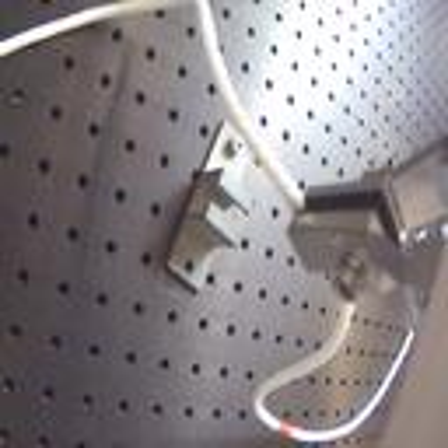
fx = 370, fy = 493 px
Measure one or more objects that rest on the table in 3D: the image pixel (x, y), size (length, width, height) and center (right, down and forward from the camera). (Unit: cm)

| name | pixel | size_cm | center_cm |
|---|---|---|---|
| gray metal bracket | [208, 222] | [8.7, 3.4, 2.9] | [-0.1, -0.9, 24.3] |

